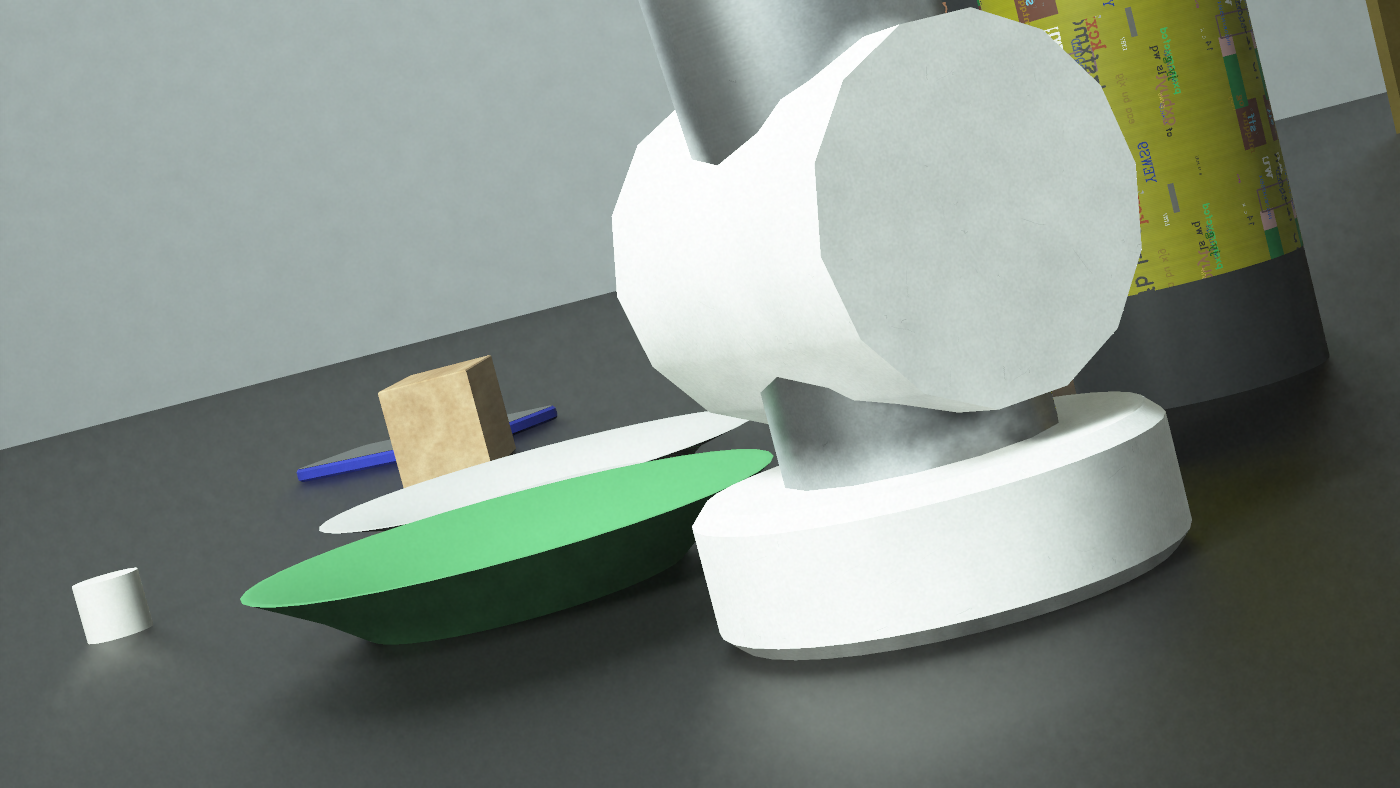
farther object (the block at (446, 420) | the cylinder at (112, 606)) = block
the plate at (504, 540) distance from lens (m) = 0.789
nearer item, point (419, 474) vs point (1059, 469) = point (1059, 469)
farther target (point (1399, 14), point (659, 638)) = point (1399, 14)
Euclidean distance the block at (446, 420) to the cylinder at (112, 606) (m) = 0.296
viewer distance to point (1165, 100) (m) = 0.750
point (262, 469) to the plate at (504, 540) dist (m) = 0.856
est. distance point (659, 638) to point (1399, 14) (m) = 1.742
